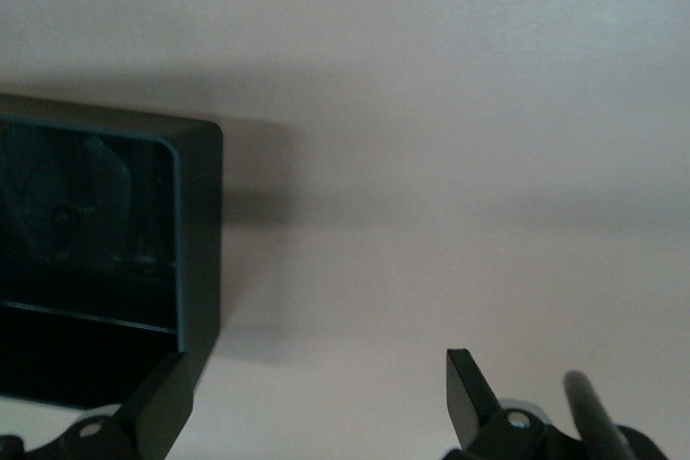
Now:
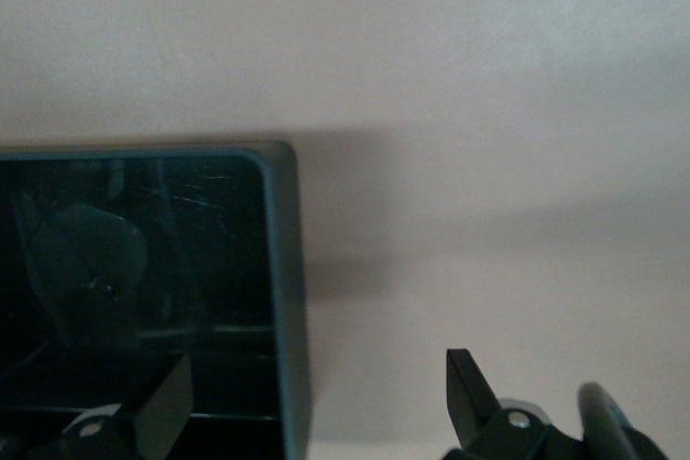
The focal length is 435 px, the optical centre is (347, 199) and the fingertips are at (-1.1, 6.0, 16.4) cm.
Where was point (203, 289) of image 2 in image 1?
[143, 227]
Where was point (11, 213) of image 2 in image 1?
out of view
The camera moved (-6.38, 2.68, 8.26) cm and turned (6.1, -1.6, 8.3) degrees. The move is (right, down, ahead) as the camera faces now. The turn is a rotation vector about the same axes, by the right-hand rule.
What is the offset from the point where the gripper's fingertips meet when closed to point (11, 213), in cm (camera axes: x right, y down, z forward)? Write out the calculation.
In image 1: out of view, so can't triangulate
Estimated depth ≈ 30.2 cm
Right of the camera ≈ -23.7 cm
Down from the camera ≈ 0.9 cm
Offset = (right, down, depth) - fingertips = (-23.7, 0.9, 30.2) - (-1.1, 6.0, 16.4) = (-22.6, -5.1, 13.8) cm
Between the fingers? no
